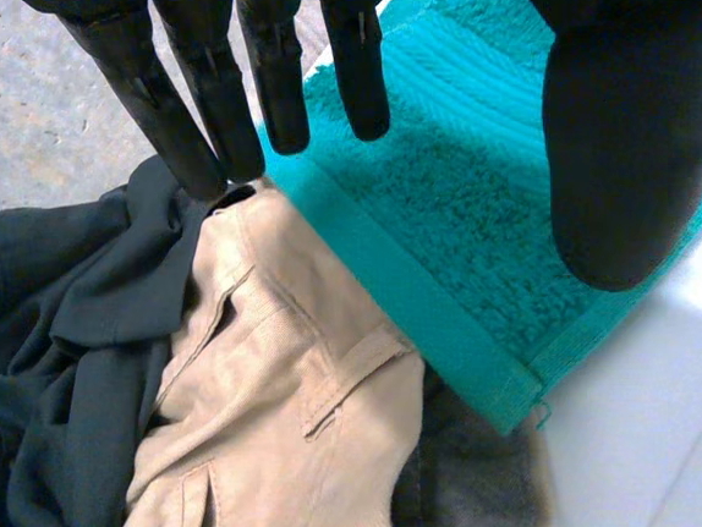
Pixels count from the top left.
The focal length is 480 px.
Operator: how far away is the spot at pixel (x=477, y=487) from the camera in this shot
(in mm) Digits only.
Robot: 116
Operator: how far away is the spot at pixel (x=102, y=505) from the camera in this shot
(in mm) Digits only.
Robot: 182
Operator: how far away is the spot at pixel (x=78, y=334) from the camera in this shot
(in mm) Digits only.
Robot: 225
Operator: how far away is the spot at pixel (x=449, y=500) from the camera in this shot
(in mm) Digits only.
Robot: 118
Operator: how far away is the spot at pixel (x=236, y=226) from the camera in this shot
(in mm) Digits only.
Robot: 203
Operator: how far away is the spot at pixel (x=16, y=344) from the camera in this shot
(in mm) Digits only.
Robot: 245
